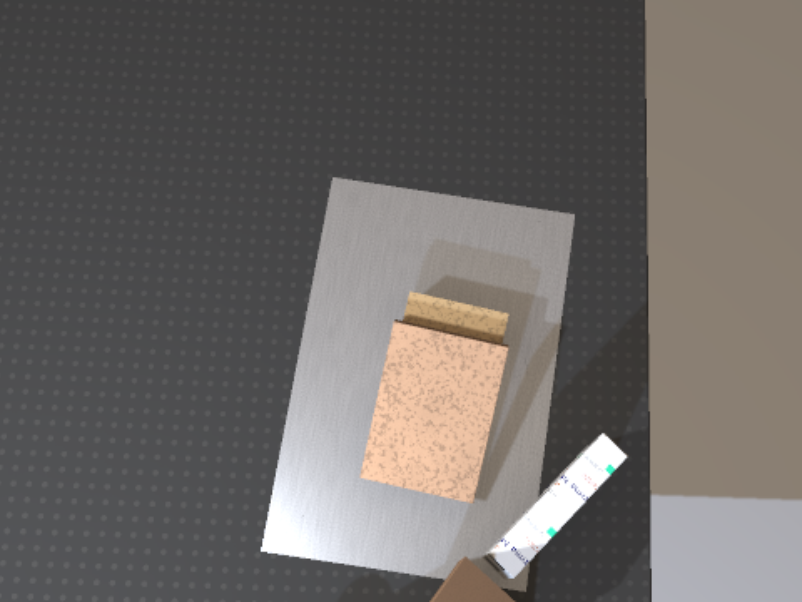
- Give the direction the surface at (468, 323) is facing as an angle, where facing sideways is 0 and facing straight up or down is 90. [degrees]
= 90
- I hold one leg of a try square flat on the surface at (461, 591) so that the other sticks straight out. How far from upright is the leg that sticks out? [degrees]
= 64
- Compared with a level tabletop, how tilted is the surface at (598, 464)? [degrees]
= 0
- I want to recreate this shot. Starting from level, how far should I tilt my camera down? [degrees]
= 75
